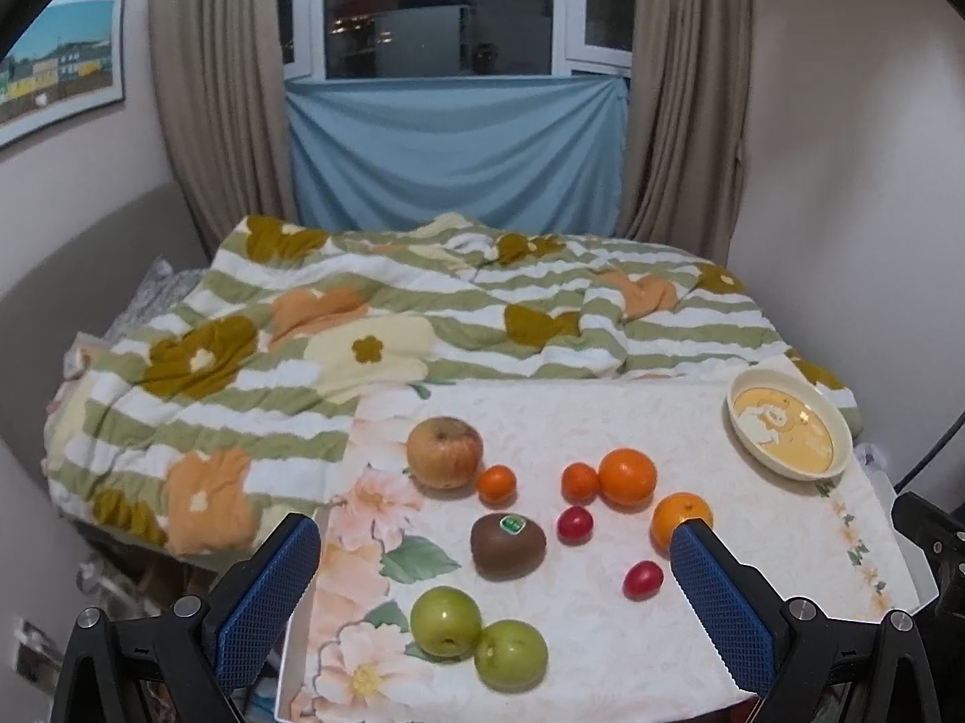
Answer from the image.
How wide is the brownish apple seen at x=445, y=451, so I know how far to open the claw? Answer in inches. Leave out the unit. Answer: 2.8
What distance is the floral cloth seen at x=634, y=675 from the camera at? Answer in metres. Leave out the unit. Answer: 0.262
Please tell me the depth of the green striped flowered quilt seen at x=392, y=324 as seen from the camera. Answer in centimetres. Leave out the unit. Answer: 86.7
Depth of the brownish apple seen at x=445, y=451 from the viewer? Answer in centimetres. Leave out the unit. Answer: 36.2
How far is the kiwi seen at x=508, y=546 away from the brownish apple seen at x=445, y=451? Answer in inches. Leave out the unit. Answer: 3.9
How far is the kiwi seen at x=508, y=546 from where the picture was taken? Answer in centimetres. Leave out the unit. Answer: 31.7
